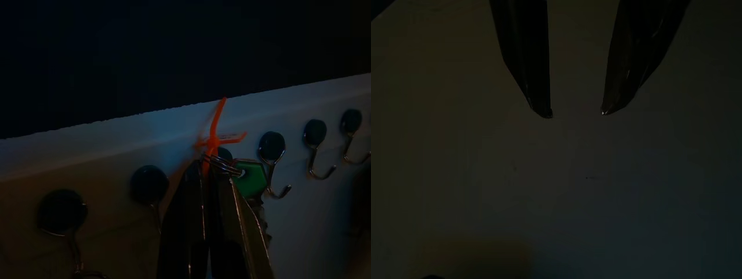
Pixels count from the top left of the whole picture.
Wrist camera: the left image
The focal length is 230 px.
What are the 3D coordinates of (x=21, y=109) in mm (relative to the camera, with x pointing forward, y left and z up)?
(101, 72, 14)

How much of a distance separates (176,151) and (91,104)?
49 mm

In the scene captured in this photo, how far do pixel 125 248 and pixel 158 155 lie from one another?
0.172ft

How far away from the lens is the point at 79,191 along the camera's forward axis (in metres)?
0.109

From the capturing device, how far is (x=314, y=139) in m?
0.170

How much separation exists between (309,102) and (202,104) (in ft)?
0.288

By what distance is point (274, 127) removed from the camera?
6.18 inches

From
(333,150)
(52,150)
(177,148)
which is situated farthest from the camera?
(333,150)

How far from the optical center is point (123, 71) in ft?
0.382

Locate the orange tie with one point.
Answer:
[213, 127]

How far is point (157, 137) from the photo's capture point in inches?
4.88

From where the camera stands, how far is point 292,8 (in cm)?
15.7

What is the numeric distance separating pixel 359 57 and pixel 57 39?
0.216m

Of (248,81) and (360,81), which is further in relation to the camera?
(360,81)

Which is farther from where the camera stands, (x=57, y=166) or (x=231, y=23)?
(x=231, y=23)

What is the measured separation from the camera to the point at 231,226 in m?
0.071

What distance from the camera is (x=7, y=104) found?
9.9 cm

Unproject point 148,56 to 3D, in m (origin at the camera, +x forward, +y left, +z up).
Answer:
(0.121, 0.020, 0.044)
